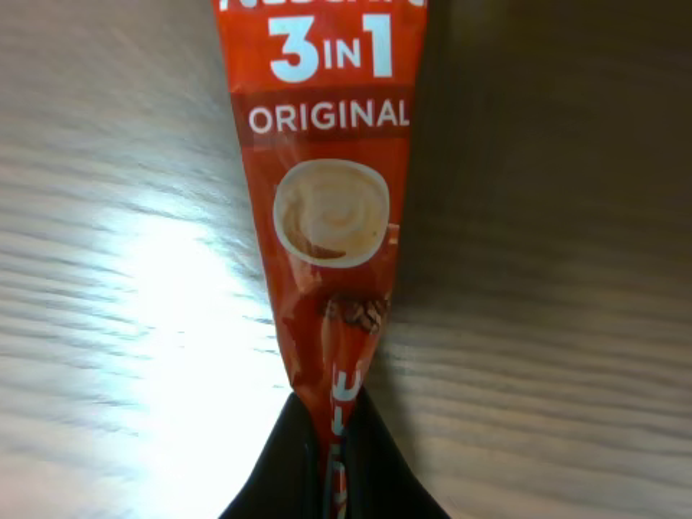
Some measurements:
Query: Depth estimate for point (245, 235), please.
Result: Along the camera's viewing axis, point (245, 235) is 0.102 m out.
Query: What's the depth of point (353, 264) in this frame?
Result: Point (353, 264) has a depth from the camera of 0.077 m.
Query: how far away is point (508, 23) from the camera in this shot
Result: The distance from the camera to point (508, 23) is 0.089 m.
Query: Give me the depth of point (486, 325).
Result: The camera's distance to point (486, 325) comes out to 0.113 m.
